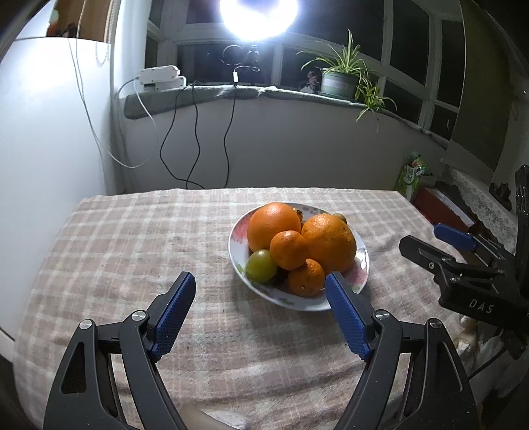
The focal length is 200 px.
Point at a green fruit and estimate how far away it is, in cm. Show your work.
Pixel: (261, 265)
Edge pixels: (252, 253), (267, 282)
Apparent span = √((267 - 252)² + (282 - 253)²) = 33 px
Real span ≈ 3.2 cm
Distance = focal length · real span / apparent span = 200 · 3.2 / 33 = 19.4 cm
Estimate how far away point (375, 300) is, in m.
0.21
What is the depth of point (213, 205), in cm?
34.4
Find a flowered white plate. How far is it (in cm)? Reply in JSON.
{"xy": [238, 246], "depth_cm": 23.7}
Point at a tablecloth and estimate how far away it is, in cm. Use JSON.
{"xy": [132, 238], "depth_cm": 26.1}
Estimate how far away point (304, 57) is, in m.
1.00
